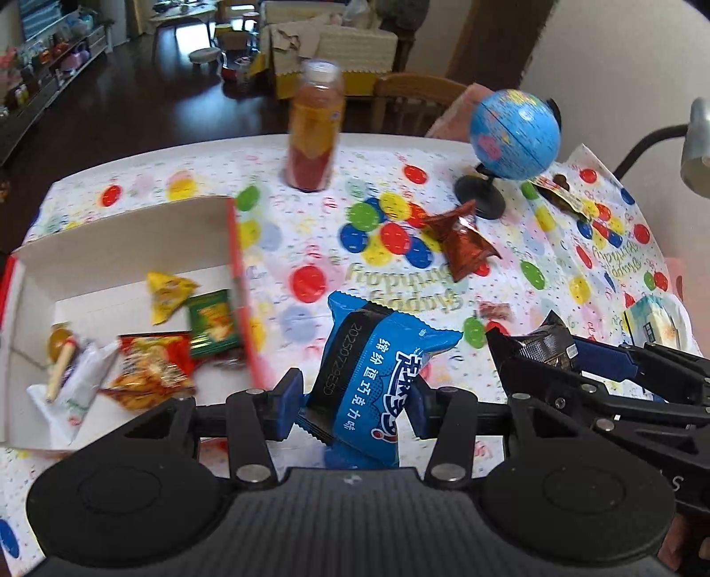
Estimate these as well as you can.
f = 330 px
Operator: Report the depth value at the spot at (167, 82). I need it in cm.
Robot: about 193.3 centimetres
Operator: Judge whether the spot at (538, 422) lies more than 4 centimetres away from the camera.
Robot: yes
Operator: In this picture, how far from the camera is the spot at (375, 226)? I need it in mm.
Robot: about 441 millimetres
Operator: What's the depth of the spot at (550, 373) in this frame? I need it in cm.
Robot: about 12.5 centimetres
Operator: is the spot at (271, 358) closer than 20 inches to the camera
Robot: yes
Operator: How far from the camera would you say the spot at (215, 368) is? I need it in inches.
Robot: about 12.2 inches
